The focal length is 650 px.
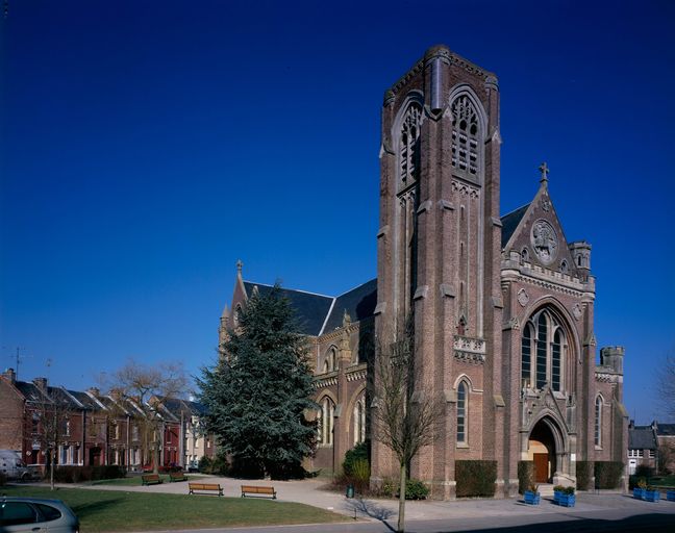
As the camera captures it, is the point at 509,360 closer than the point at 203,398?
Yes

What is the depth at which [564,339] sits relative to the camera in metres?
42.1

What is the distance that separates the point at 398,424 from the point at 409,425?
0.72 m

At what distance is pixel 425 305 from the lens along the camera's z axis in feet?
114

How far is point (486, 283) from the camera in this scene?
37875 mm

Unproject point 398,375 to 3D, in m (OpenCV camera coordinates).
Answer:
(2.23, 3.98, 23.72)

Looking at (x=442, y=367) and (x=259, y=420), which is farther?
(x=259, y=420)

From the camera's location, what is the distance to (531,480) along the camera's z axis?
36.7 meters

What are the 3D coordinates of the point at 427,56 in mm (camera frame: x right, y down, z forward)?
(5368, -12504, 38656)

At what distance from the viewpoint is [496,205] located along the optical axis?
38.8m

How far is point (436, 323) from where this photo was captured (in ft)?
114

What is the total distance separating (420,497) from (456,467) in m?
2.76

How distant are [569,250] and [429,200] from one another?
511 inches

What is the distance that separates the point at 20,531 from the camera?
502 inches

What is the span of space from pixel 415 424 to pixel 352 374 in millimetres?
22680

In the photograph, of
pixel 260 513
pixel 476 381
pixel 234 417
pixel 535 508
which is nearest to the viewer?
pixel 260 513

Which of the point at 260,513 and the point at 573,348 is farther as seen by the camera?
the point at 573,348

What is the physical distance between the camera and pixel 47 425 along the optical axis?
44.8m

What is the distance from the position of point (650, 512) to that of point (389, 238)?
2019cm

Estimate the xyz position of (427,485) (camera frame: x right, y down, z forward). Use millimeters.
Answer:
(4517, 10993, 32531)

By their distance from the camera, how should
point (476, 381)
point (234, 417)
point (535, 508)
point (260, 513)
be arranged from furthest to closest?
point (234, 417) → point (476, 381) → point (535, 508) → point (260, 513)

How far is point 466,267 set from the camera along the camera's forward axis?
124ft

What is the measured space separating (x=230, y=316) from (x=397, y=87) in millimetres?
31359
